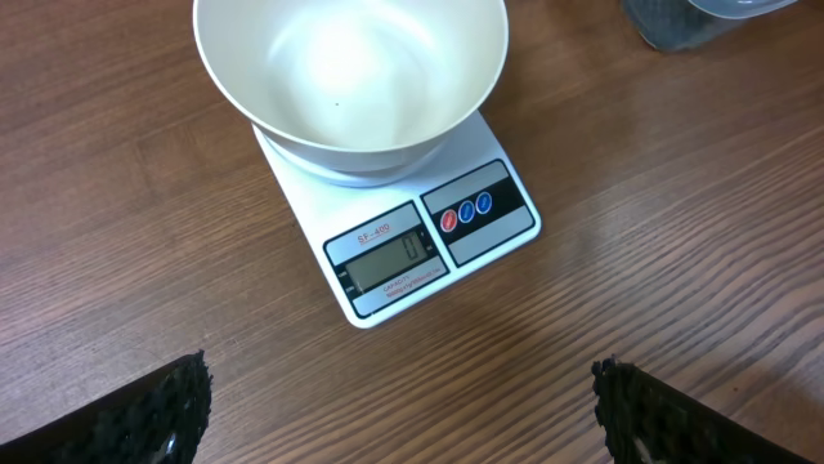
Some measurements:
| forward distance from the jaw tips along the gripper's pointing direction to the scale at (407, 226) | 182 mm. |
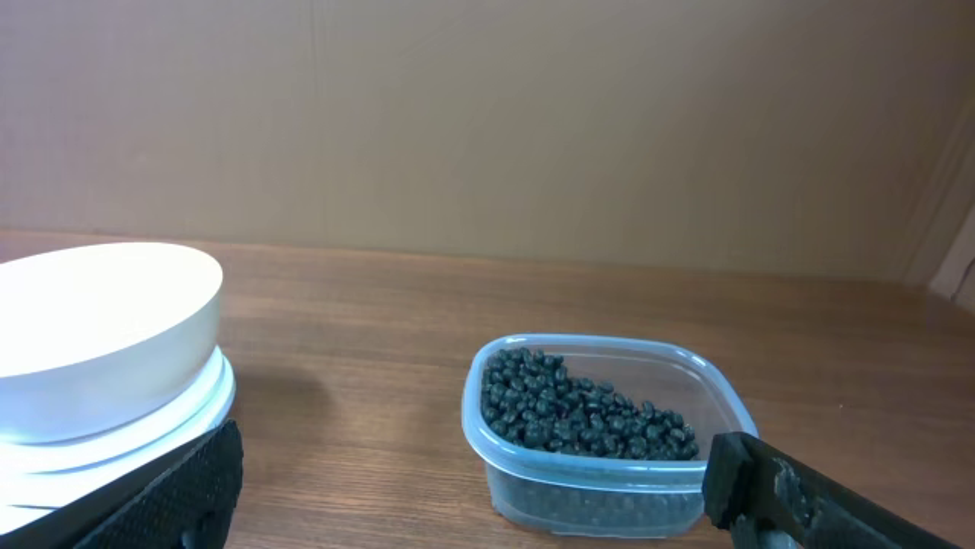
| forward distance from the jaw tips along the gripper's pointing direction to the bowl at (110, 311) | 253 mm. |
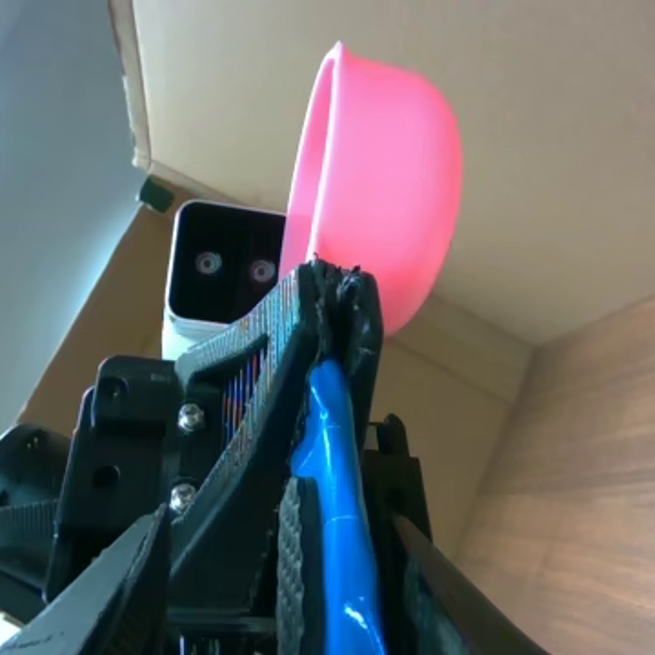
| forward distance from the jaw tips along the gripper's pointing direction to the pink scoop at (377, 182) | 52 mm. |
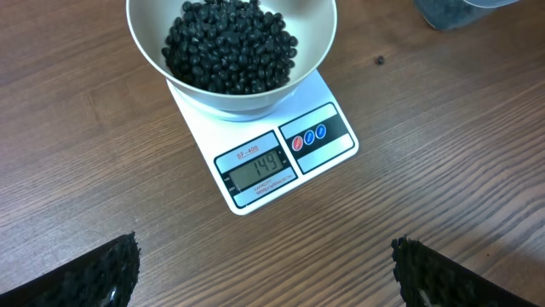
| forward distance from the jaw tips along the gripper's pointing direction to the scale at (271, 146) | 184 mm. |
